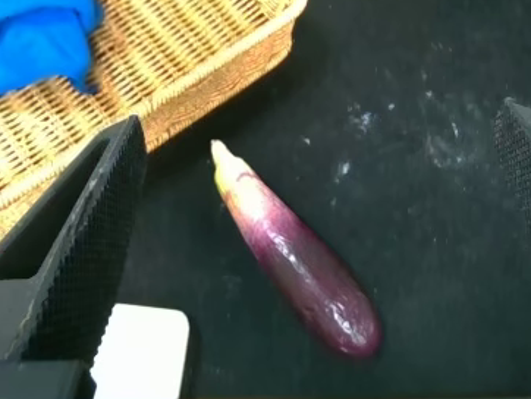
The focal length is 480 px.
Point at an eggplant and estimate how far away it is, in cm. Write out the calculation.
Location: (311, 276)
Opposite edges: (211, 148), (371, 354)
Size in the image = √((371 - 211)² + (354 - 148)²) = 261 px
Actual size ≈ 17.2 cm
Depth = focal length · actual size / size in the image = 480 · 17.2 / 261 = 31.6 cm
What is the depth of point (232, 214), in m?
0.34
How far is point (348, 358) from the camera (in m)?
0.31
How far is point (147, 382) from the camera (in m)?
0.28
